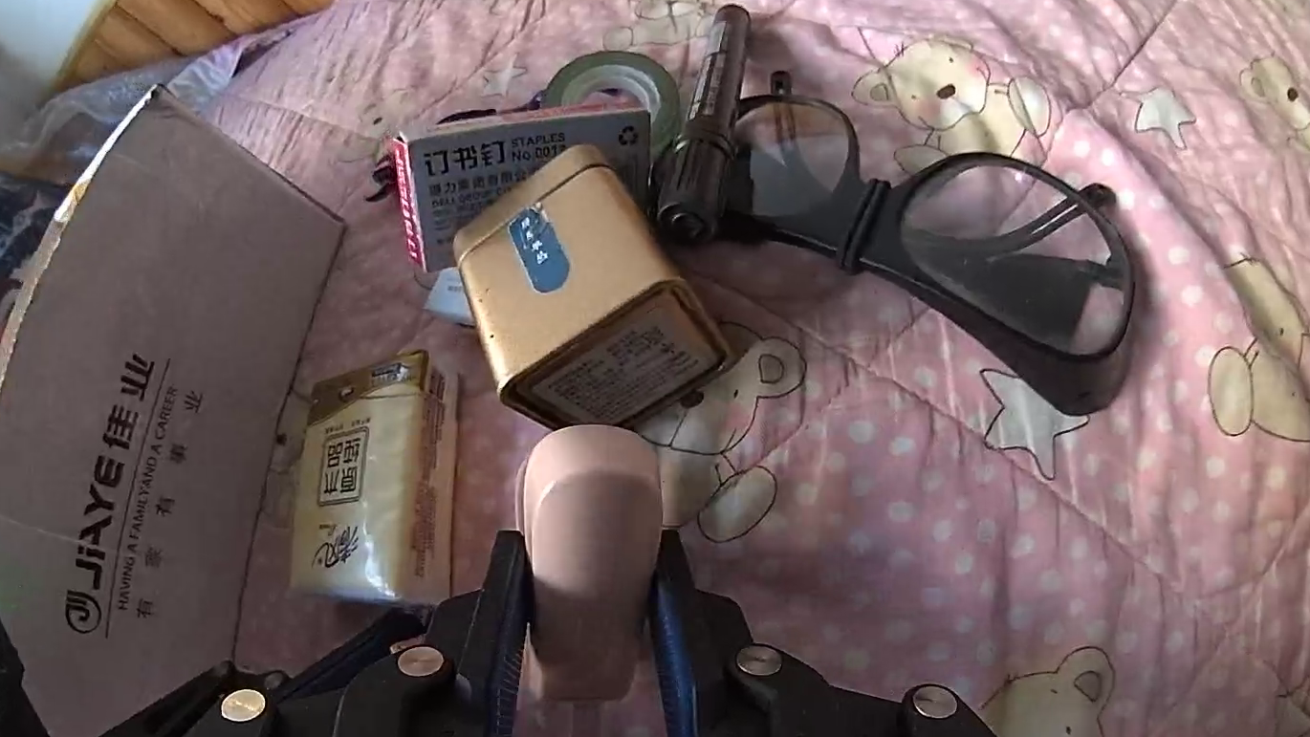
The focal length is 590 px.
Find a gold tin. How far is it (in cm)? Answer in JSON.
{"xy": [579, 298], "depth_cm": 12.0}
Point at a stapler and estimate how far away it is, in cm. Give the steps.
Position in the image: (589, 528)
Edge pixels: (530, 565), (656, 561)
Span in pixels = sqrt((656 - 530)**2 + (565 - 561)**2) = 126 px
True span ~ 2.3 cm
Distance from the camera = focal length * true span / span in pixels = 590 * 2.3 / 126 = 10.8 cm
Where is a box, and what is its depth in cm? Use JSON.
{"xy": [149, 375], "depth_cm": 17.9}
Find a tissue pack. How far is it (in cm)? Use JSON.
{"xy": [379, 480], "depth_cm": 15.6}
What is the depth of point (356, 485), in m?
0.160
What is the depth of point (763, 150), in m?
0.158
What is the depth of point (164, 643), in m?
0.175
